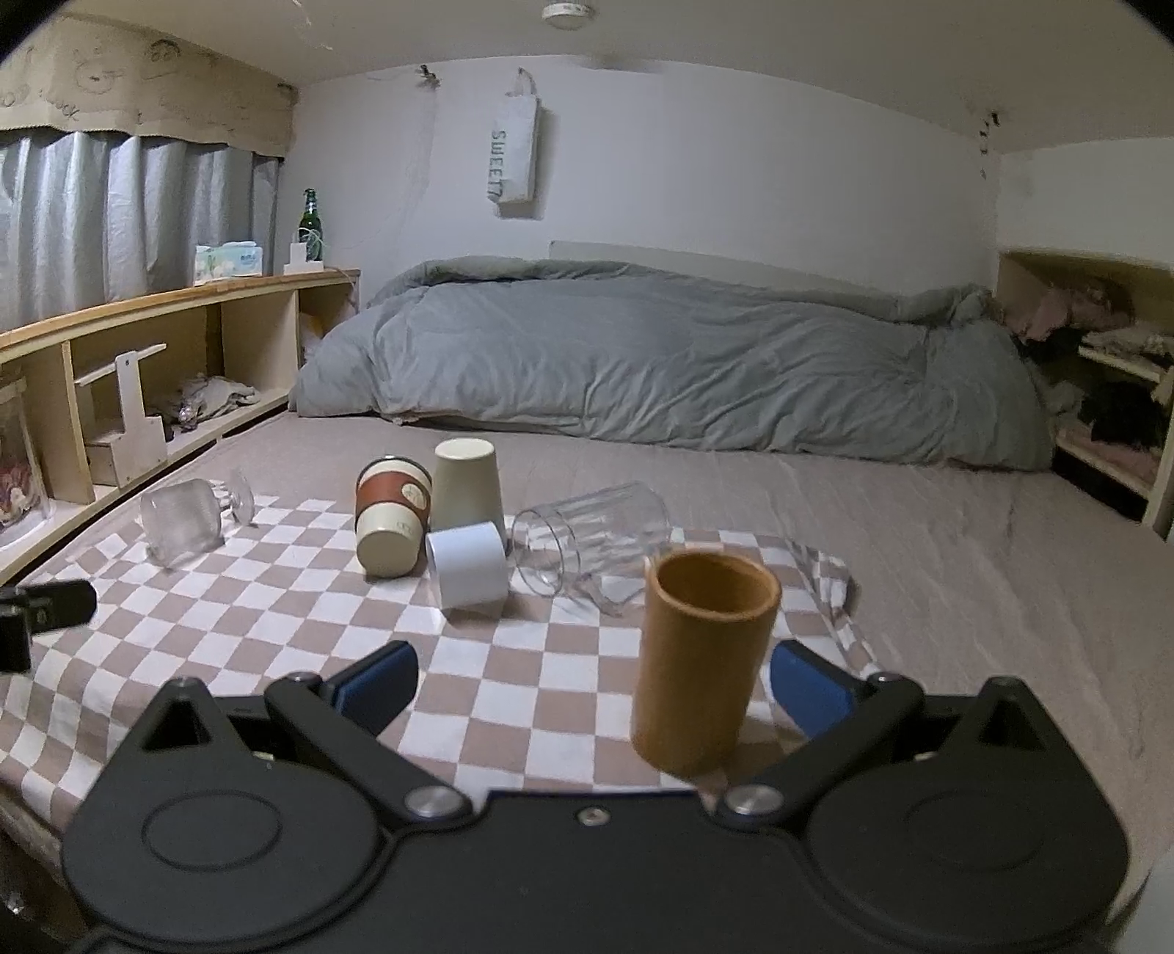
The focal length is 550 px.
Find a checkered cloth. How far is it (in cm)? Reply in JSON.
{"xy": [294, 588], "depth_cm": 42.9}
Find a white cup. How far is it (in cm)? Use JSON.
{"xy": [468, 563], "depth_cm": 40.7}
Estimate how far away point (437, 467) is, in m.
0.47
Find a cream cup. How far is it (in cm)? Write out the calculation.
Position in the image: (468, 494)
Opposite edges: (432, 485), (500, 489)
Span in pixels = √((500 - 432)² + (489 - 485)²) = 68 px
Actual span ≈ 6.3 cm
Depth = focal length · actual span / span in pixels = 550 · 6.3 / 68 = 51.0 cm
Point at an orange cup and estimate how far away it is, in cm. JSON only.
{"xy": [703, 665], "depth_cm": 26.0}
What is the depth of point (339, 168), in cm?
123.6
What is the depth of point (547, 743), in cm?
31.2
